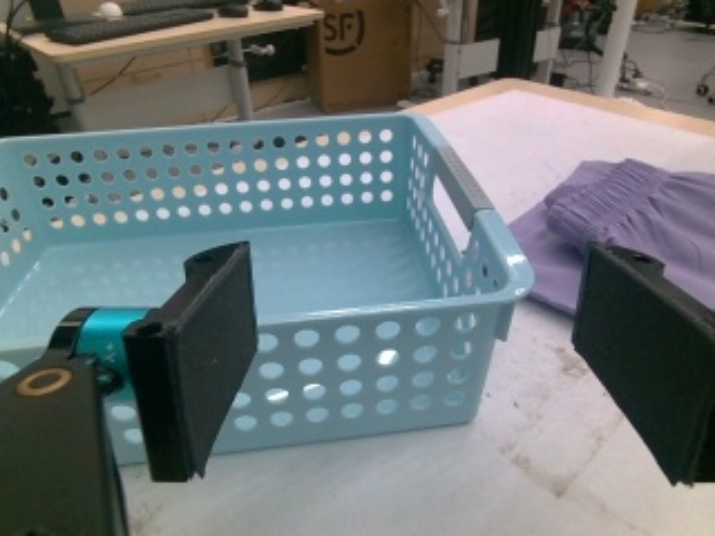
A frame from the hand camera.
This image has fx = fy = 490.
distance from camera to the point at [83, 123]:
61.0 inches
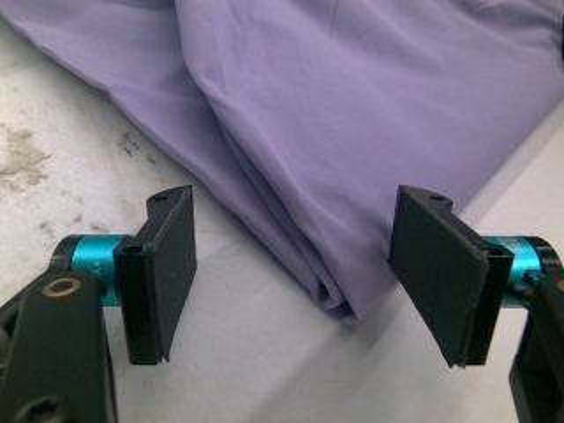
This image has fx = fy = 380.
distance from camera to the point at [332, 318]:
4.1 inches
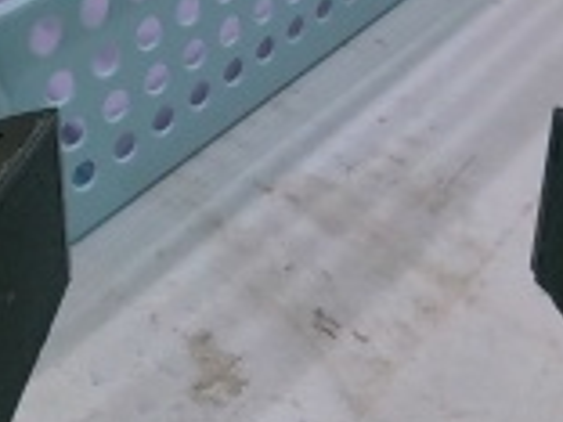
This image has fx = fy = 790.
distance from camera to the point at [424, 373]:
7.6 inches
